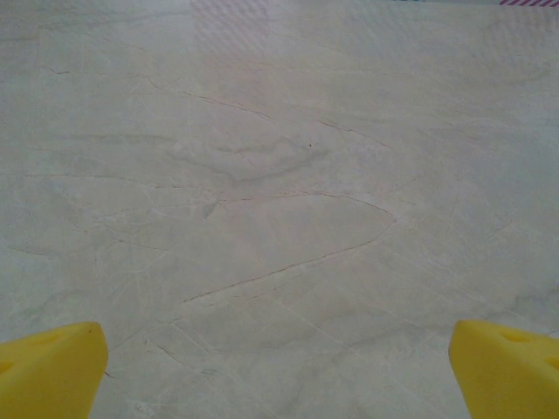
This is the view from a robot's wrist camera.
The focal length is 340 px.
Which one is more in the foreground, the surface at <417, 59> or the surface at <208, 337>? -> the surface at <208, 337>
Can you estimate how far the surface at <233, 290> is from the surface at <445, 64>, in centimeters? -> 26.9cm
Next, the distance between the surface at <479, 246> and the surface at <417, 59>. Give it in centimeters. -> 18.9cm
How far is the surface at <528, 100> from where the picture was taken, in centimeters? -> 26.5cm
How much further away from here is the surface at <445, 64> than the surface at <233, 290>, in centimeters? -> 13.3cm
